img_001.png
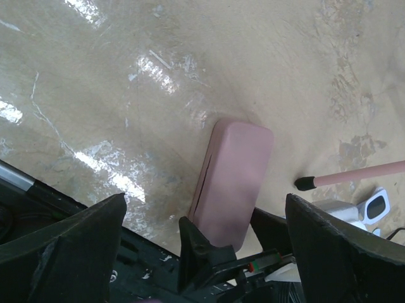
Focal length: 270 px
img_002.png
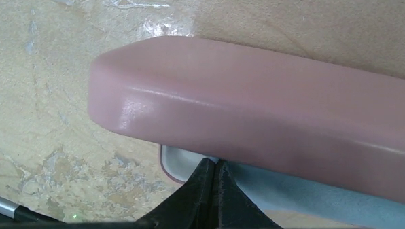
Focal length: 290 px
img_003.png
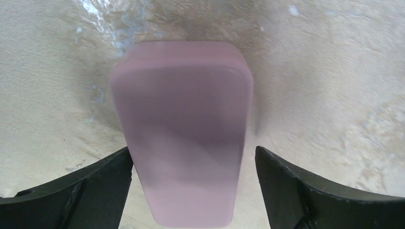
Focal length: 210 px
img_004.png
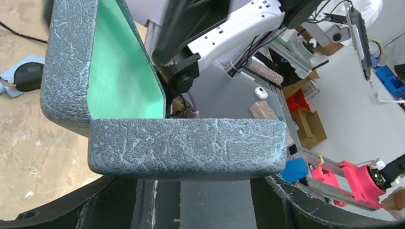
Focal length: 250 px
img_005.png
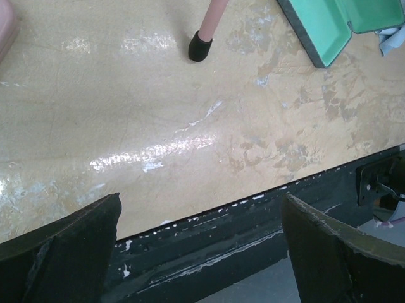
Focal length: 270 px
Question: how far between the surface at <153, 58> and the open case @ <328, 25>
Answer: Best guess: 23.8 cm.

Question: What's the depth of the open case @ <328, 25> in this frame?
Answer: Around 34.4 cm.

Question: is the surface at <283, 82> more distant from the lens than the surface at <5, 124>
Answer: yes

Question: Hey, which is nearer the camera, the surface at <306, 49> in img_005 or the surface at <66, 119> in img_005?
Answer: It's the surface at <66, 119> in img_005.

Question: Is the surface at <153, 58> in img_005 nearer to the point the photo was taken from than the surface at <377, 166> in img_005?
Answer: yes

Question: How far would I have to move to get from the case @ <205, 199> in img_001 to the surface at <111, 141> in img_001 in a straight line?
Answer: About 11.5 cm.

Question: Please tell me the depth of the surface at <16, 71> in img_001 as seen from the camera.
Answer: 23.0 cm or so.

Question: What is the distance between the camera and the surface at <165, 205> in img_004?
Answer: The depth is 41.1 cm.

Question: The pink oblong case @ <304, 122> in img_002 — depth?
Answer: 6.2 cm.

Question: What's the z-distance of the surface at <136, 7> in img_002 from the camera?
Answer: 14.2 cm from the camera.

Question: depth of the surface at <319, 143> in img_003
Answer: Roughly 16.8 cm from the viewpoint.

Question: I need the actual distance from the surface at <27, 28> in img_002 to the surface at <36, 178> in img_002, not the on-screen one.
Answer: About 10.5 cm apart.

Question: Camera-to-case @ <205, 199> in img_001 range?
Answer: Estimated at 30.1 cm.

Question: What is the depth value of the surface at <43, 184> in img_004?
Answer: Close to 33.0 cm.

